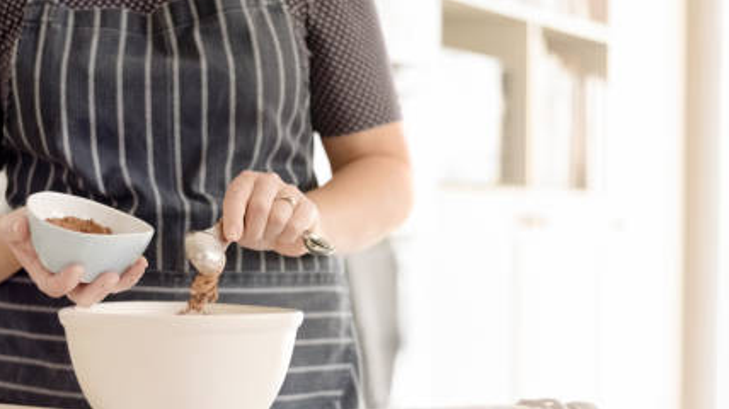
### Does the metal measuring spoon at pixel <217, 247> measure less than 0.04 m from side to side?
No

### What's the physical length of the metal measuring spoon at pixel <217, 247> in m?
0.15 m

